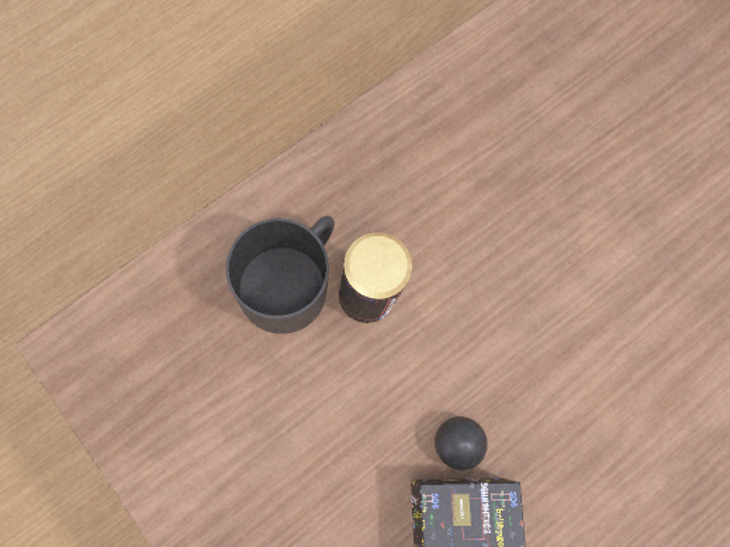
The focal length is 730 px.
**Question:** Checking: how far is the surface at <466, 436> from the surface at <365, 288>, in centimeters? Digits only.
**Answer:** 16.8

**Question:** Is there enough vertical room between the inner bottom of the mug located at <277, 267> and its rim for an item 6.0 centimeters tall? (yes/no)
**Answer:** Yes.

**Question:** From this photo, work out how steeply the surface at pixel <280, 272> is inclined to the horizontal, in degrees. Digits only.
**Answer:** 0

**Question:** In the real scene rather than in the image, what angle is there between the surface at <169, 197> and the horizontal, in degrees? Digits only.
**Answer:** 0

